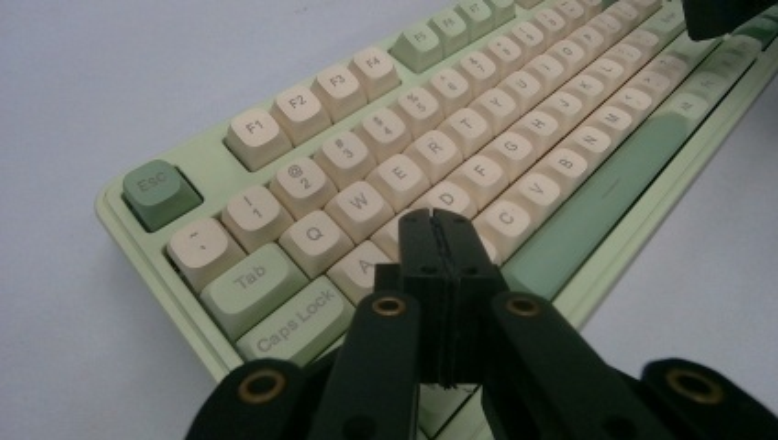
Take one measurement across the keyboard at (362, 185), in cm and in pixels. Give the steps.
True size ≈ 25.5 cm
Opposite edges: (106, 225), (728, 130)
Apparent size = √((728 - 106)² + (225 - 130)²) = 629 px
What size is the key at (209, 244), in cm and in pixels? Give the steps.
True size ≈ 1.7 cm
Opposite edges: (179, 268), (227, 231)
Apparent size = √((227 - 179)² + (268 - 231)²) = 61 px
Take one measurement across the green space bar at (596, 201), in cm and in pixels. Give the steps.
True size ≈ 1.7 cm
Opposite edges: (582, 187), (616, 221)
Apparent size = √((616 - 582)² + (221 - 187)²) = 48 px
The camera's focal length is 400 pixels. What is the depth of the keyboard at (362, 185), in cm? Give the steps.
Distance from the camera = focal length · true size / apparent size = 400 · 25.5 / 629 = 16.2 cm
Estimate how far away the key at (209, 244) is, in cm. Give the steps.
Distance from the camera = focal length · true size / apparent size = 400 · 1.7 / 61 = 11.1 cm
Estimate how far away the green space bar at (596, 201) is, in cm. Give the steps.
Distance from the camera = focal length · true size / apparent size = 400 · 1.7 / 48 = 14.2 cm
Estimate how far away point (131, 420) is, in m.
0.123
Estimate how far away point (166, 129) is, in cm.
19.0
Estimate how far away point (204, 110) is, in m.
0.198
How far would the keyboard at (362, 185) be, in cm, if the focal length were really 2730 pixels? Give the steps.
Distance from the camera = focal length · true size / apparent size = 2730 · 25.5 / 629 = 110.7 cm
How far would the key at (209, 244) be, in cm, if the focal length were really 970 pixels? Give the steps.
Distance from the camera = focal length · true size / apparent size = 970 · 1.7 / 61 = 27.0 cm
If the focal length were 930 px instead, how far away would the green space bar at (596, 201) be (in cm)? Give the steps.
Distance from the camera = focal length · true size / apparent size = 930 · 1.7 / 48 = 32.9 cm
